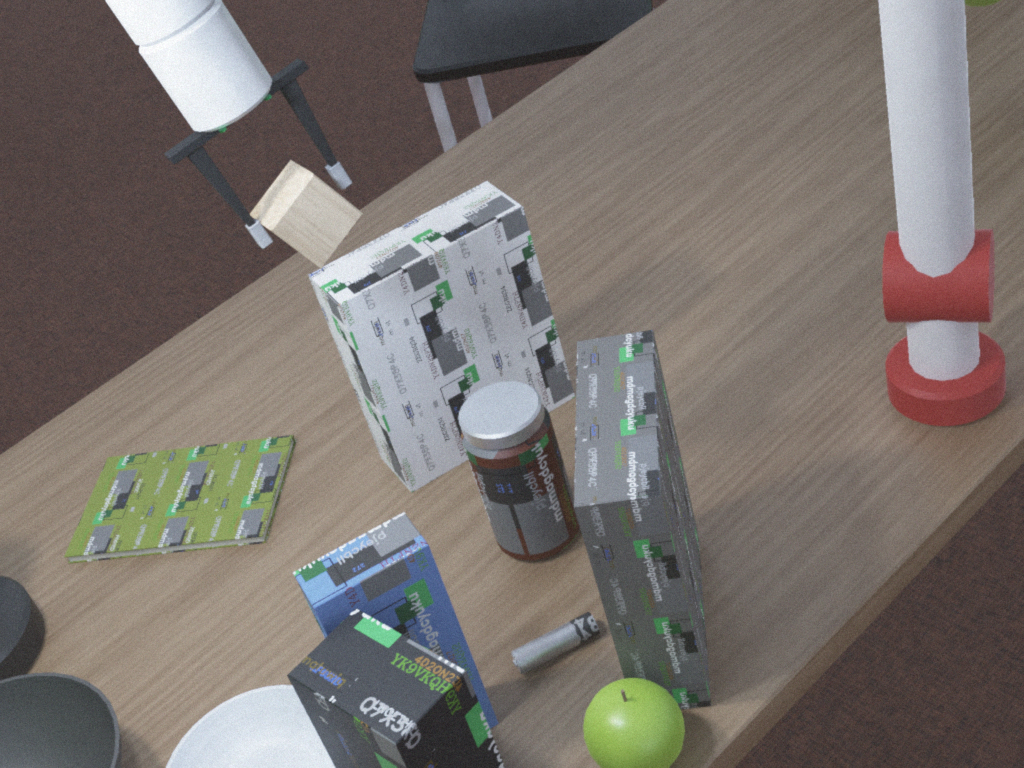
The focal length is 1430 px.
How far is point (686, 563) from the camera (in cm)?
96.0
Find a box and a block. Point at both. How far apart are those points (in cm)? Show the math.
Box: at (639, 516), depth ≈ 86.9 cm
Block: at (306, 213), depth ≈ 90.9 cm
Difference in the image plane ≈ 28.1 cm
Depth difference = 90.9 − 86.9 = 4.0 cm
Straight-line distance = √(difference in the image plane² + depth difference²) = √(28.1² + 4.0²) = 28.4 cm
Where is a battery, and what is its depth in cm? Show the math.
Pixel: (555, 642)
Opposite edges: (514, 664), (595, 621)
Apparent size = √((595 − 514)² + (664 − 621)²) = 92 px
Actual size ≈ 6.7 cm
Depth = focal length × actual size ÷ apparent size = 1430 × 6.7 ÷ 92 = 104.1 cm
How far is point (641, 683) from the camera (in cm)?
94.1
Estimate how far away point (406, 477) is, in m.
1.214
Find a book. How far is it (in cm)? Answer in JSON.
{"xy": [183, 500], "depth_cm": 127.6}
